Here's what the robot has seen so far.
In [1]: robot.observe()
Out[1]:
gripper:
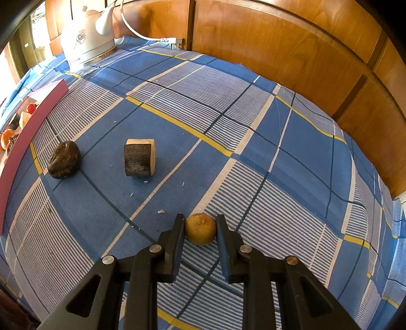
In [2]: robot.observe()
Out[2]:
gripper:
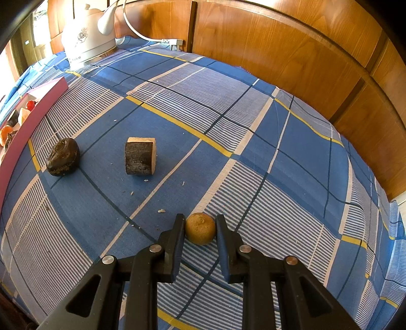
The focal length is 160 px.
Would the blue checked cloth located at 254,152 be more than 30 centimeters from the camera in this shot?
No
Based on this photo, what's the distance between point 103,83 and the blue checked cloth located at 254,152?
26.4 centimeters
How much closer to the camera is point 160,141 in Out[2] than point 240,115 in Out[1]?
2.8 centimeters
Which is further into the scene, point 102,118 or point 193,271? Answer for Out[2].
Point 102,118
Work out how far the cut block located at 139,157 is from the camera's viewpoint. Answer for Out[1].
11.4 centimeters
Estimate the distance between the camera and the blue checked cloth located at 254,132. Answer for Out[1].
17.3 centimeters
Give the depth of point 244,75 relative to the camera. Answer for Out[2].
24.3 centimeters
